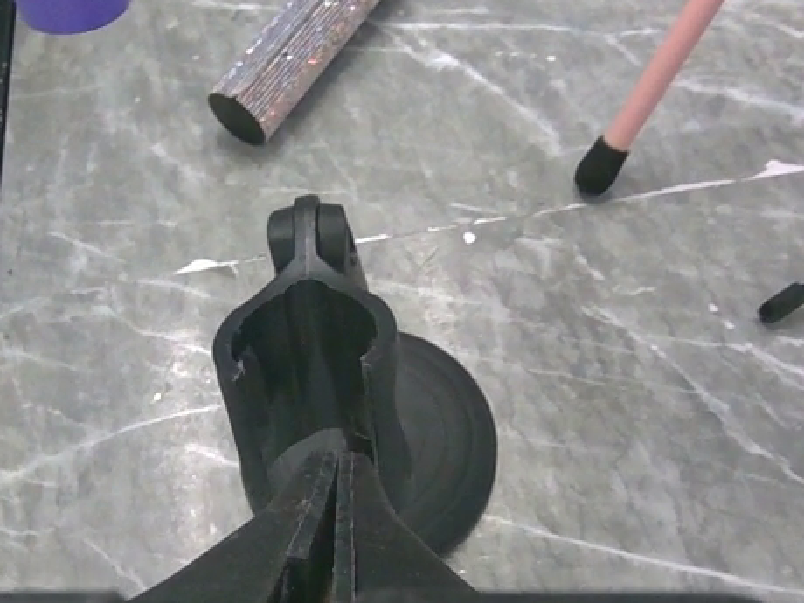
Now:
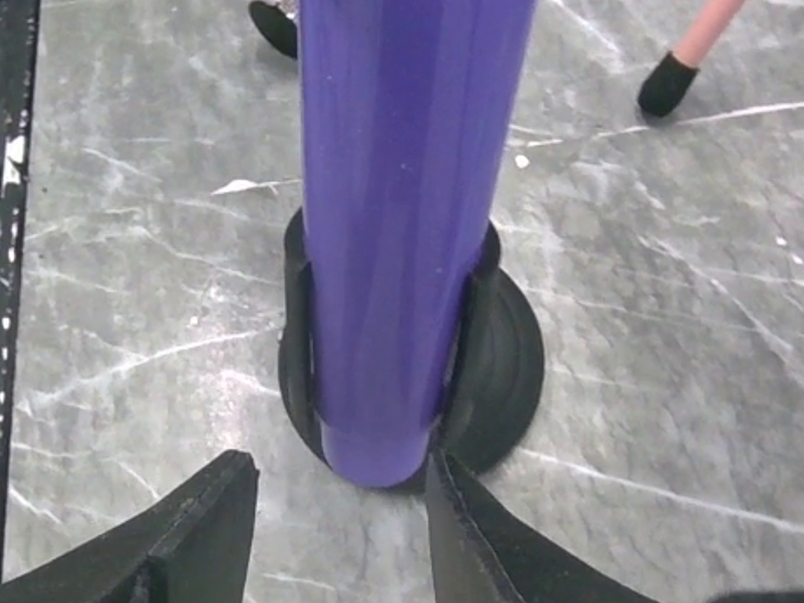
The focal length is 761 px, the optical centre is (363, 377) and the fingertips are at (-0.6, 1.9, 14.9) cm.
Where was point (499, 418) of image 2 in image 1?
[461, 488]
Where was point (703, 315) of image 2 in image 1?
[645, 379]
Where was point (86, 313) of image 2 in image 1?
[50, 391]
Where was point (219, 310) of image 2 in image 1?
[182, 385]
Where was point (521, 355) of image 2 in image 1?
[472, 423]
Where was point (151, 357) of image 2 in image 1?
[115, 433]
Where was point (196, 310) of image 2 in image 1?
[160, 386]
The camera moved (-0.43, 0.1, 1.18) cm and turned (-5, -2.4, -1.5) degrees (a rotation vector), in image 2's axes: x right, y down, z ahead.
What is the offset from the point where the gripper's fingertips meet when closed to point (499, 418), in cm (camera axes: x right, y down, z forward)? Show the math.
In image 1: (461, 488)
Lens distortion: small
Without the rotation = (461, 488) rotated by (5, 2.4, 1.5) degrees = (491, 424)
Parallax in x = 491 - 499 = -8 px, too small to triangulate
Depth by eye ≈ 31.5 cm
Right of the camera = (x - centre x) * depth / focal length = (499 - 363) * 31.5 / 761 = 5.6 cm
Down from the camera = (y - centre y) * depth / focal length = (418 - 377) * 31.5 / 761 = 1.7 cm
Offset = (right, down, depth) - fingertips = (5.6, 1.7, 31.5) - (-0.6, 1.9, 14.9) = (6.2, -0.2, 16.6) cm
Would the fingertips close on that exact spot? no
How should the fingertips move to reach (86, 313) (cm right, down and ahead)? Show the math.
In image 1: (50, 391)
Lens distortion: small
Without the rotation = (50, 391) rotated by (5, 2.4, 1.5) degrees = (87, 317)
Parallax in y = 317 - 313 = 4 px, too small to triangulate
Depth by eye ≈ 37.1 cm
Right of the camera = (x - centre x) * depth / focal length = (86 - 363) * 37.1 / 761 = -13.5 cm
Down from the camera = (y - centre y) * depth / focal length = (313 - 377) * 37.1 / 761 = -3.1 cm
Offset = (right, down, depth) - fingertips = (-13.5, -3.1, 37.1) - (-0.6, 1.9, 14.9) = (-12.9, -5.0, 22.2) cm
Would the fingertips close on that exact spot? no
